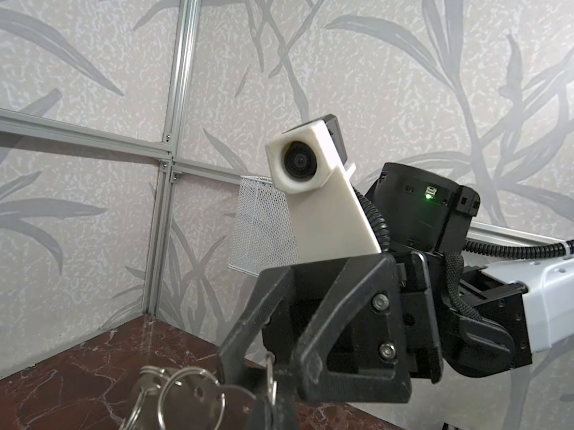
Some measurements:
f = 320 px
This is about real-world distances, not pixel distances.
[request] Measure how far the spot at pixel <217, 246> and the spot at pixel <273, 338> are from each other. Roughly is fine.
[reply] Roughly 64 centimeters
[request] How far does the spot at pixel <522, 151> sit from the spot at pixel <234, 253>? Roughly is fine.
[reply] Roughly 58 centimeters
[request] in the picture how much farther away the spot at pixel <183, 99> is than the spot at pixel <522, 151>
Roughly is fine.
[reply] Roughly 20 centimeters
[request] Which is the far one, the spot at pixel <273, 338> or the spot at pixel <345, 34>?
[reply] The spot at pixel <345, 34>
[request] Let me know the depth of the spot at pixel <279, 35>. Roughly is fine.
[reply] Roughly 73 centimeters
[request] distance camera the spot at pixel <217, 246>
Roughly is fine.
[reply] Roughly 80 centimeters
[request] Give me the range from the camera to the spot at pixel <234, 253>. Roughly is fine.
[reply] Roughly 73 centimeters
